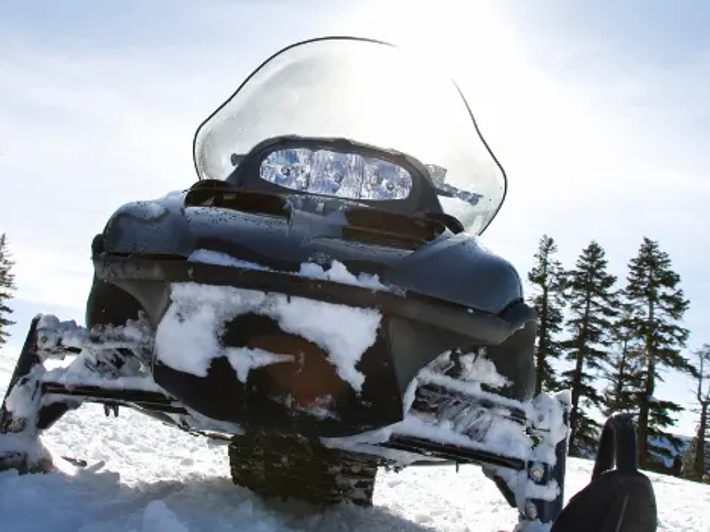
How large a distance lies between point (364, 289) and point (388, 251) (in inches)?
9.1

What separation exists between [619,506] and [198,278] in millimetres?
1233

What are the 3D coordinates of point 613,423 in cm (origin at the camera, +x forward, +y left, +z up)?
(234, -80, -49)

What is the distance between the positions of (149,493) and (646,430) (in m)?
31.6

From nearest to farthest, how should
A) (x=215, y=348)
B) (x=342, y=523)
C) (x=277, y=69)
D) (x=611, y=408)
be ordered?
(x=215, y=348)
(x=342, y=523)
(x=277, y=69)
(x=611, y=408)

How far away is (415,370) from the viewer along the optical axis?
219 cm

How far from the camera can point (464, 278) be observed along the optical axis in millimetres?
2252

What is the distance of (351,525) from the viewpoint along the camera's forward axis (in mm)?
2932

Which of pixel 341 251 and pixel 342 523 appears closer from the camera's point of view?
pixel 341 251

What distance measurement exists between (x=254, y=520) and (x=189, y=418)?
48 centimetres

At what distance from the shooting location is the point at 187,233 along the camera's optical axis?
218 centimetres

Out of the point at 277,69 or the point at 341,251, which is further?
the point at 277,69

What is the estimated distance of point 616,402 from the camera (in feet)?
104

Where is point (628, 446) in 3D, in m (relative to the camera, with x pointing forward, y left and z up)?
(2.15, -0.78, -0.51)

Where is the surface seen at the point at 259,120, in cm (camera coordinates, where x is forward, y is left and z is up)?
(329, 41, 63)

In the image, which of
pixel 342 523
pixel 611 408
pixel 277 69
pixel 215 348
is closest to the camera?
pixel 215 348

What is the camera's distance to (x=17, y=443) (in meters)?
2.60

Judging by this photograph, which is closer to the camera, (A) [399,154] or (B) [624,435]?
(B) [624,435]

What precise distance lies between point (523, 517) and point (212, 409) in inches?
43.5

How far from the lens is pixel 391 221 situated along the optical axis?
8.52ft

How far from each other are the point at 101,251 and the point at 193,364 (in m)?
0.58

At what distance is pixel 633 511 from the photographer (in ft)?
6.33

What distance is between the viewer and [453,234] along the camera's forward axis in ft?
8.62
